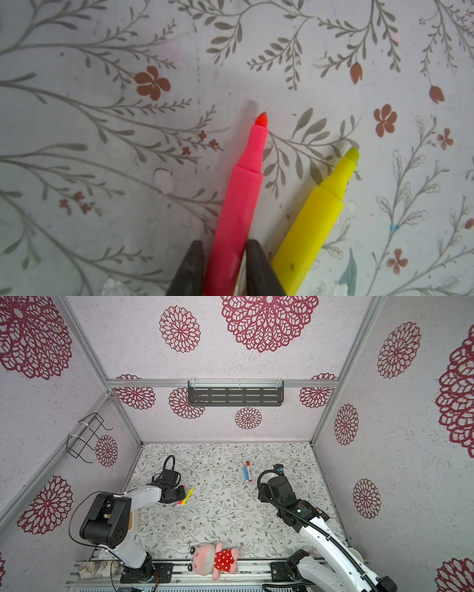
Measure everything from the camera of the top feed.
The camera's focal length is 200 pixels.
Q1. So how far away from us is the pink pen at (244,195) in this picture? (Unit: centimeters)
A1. 9.1 cm

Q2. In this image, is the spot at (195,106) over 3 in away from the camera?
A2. yes

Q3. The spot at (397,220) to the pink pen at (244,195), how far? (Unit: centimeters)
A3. 10.0 cm

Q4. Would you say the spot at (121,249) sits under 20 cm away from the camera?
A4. yes

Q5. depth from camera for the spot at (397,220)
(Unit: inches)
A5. 4.9 in

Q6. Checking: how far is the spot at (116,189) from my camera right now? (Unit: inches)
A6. 3.5 in

